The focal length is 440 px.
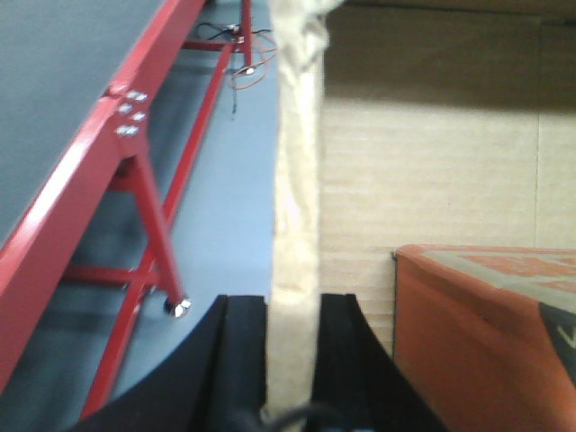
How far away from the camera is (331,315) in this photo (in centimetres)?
10.2

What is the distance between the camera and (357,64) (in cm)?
26.4

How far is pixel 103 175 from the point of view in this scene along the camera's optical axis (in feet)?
2.426

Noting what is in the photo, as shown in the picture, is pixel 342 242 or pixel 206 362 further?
pixel 342 242

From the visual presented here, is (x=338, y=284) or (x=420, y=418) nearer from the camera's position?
(x=420, y=418)

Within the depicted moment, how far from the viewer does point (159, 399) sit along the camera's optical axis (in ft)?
0.229

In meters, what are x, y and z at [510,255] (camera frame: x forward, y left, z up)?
(0.235, -0.123, -0.031)

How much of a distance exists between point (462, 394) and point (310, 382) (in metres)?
0.191

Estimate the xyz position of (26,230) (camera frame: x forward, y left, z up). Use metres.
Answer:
(0.578, 0.323, -0.044)

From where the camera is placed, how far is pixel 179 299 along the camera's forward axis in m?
1.031

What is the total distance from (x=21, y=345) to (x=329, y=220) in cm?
55.5

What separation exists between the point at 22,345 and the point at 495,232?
2.053 ft

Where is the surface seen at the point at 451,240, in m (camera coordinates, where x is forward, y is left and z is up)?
(0.264, -0.103, -0.026)

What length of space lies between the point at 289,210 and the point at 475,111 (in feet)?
0.723

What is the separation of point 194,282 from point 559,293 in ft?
3.165

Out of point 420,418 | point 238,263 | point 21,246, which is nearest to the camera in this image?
point 420,418

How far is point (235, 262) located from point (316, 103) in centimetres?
103.0

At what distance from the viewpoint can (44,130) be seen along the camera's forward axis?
681 millimetres

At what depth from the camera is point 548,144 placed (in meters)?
0.271

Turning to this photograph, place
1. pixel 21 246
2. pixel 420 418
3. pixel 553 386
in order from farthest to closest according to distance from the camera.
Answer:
pixel 21 246 > pixel 553 386 > pixel 420 418

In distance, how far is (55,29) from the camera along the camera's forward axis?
2.710 ft

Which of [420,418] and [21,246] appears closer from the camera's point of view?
[420,418]

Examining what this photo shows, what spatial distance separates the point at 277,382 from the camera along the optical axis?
85 mm
